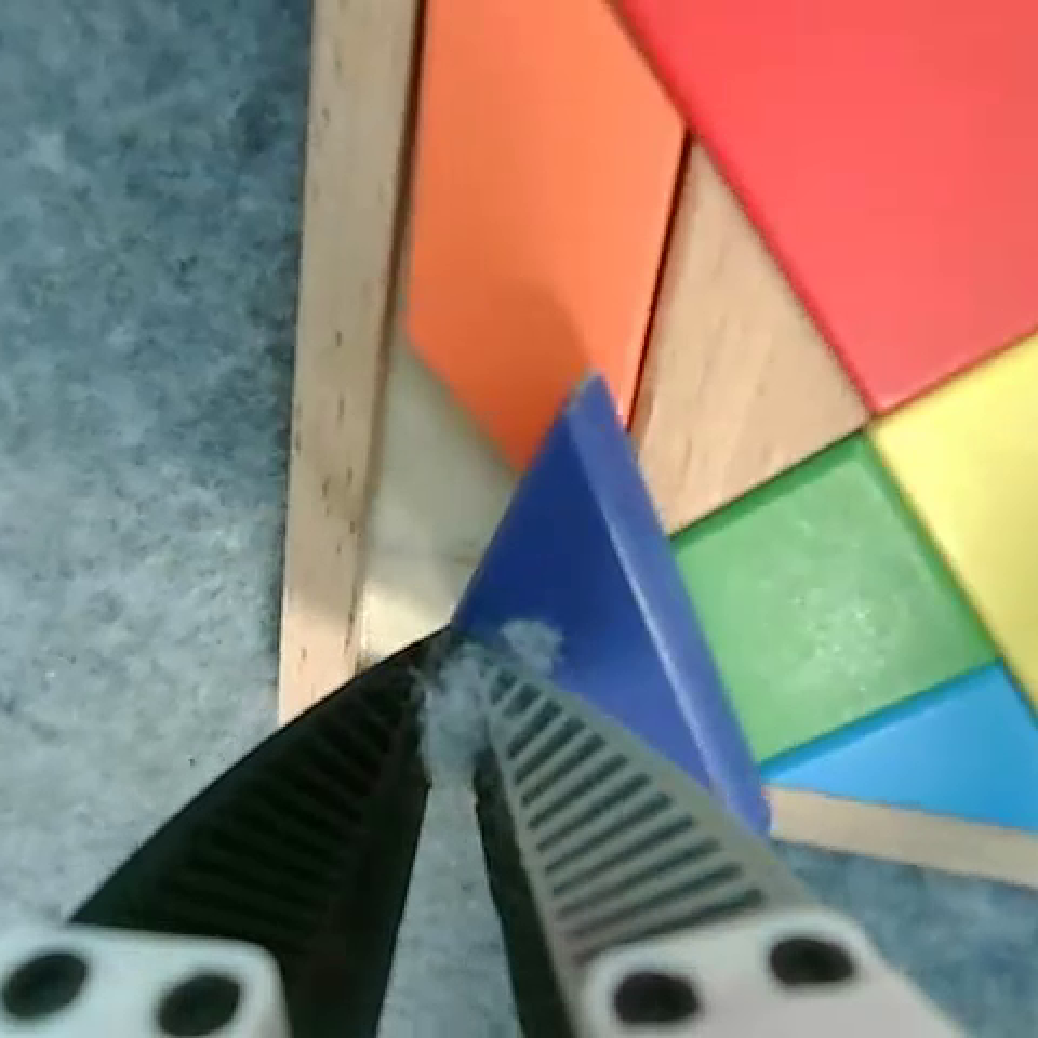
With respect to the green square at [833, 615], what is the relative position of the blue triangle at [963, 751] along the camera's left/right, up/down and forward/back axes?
0.7 inches right, 0.7 inches down, 0.3 inches forward.

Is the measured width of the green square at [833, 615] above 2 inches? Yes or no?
No.

